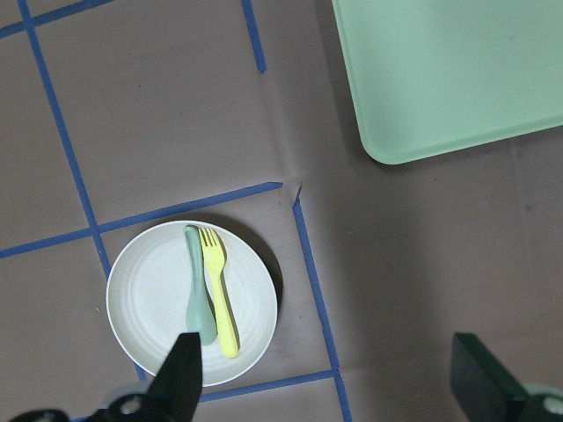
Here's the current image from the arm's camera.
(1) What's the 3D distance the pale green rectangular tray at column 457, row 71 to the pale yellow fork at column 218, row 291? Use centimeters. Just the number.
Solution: 35.6
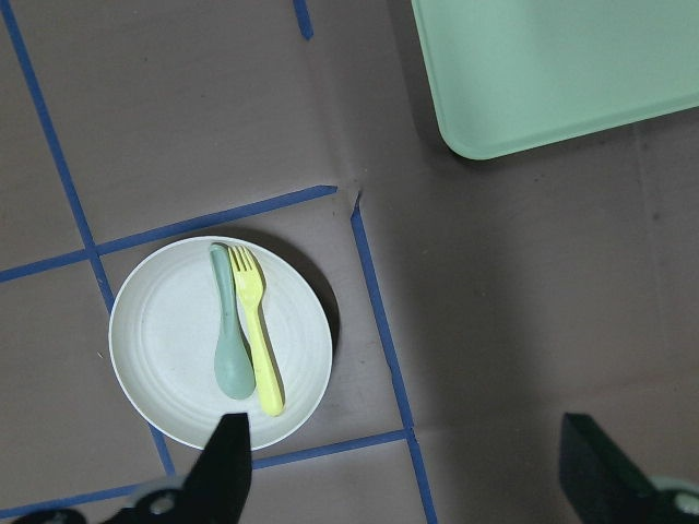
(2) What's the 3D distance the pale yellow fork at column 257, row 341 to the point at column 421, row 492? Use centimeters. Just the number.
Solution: 21.6
